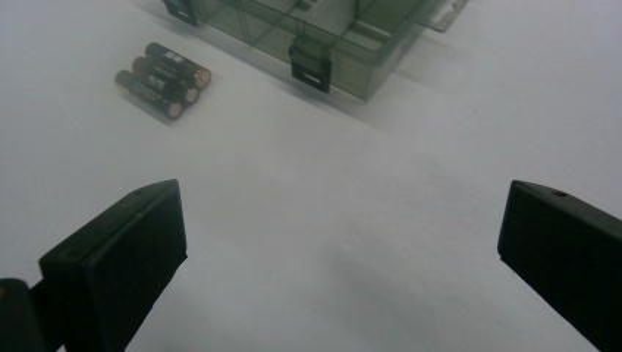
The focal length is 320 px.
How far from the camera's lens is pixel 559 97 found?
0.198 meters

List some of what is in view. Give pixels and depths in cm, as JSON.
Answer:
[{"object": "batteries", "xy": [160, 79], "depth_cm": 20.2}]

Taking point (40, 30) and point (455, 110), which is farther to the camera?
point (40, 30)

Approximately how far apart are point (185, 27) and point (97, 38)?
68 millimetres

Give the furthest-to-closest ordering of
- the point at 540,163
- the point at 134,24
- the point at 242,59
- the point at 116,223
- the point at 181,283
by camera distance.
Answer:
the point at 134,24, the point at 242,59, the point at 540,163, the point at 181,283, the point at 116,223

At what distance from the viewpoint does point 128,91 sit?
0.682 ft

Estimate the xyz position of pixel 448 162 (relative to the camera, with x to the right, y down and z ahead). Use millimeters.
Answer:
(79, -8, 182)

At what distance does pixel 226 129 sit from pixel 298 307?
0.370 feet

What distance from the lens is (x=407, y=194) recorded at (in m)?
0.174

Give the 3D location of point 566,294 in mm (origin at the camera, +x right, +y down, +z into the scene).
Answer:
(59, 27, 73)

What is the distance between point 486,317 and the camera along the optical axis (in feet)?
0.478

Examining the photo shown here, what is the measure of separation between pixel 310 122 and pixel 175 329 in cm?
13.2

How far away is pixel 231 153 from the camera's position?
0.190 meters

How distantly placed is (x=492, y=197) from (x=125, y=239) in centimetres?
17.3

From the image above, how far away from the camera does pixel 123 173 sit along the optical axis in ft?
0.615

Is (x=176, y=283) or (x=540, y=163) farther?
(x=540, y=163)

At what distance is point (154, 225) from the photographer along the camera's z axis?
7.5 centimetres

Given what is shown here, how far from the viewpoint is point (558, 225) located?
2.90 inches
